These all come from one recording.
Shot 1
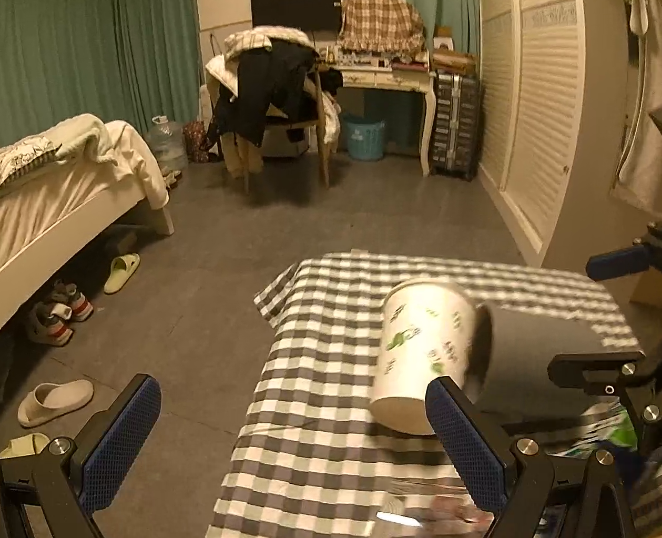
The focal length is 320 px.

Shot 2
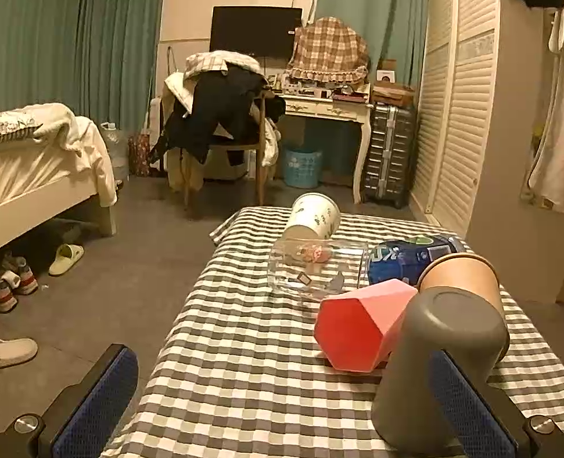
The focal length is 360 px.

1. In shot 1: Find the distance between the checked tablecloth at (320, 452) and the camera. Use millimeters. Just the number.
176
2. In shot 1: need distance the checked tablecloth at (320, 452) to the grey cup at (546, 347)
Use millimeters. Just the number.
155
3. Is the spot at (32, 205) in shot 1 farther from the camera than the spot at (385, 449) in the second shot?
Yes
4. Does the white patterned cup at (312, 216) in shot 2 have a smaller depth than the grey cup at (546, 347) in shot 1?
No
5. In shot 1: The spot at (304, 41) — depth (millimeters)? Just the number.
1280
